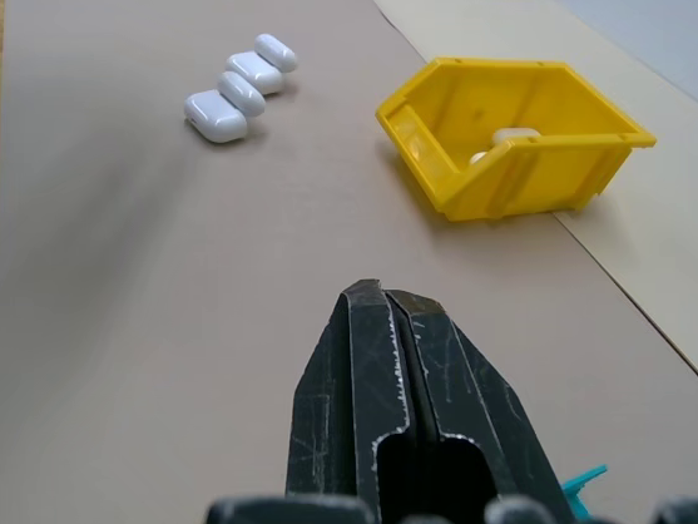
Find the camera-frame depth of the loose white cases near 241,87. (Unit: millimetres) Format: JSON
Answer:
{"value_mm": 362}
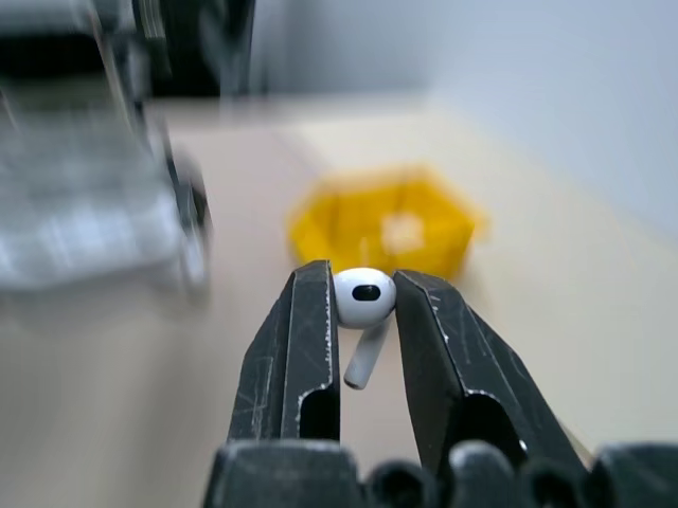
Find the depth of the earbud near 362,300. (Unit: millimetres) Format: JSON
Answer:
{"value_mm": 94}
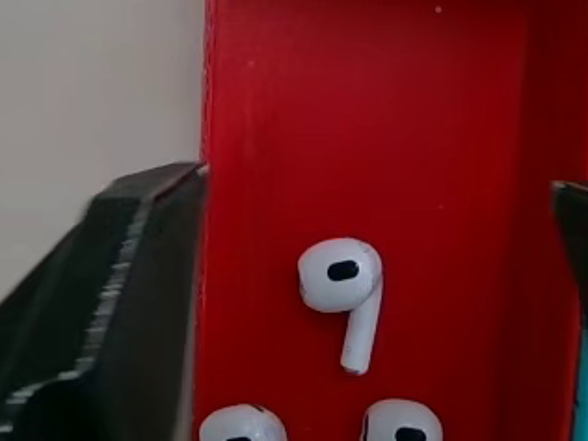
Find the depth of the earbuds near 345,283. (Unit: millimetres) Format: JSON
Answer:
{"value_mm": 155}
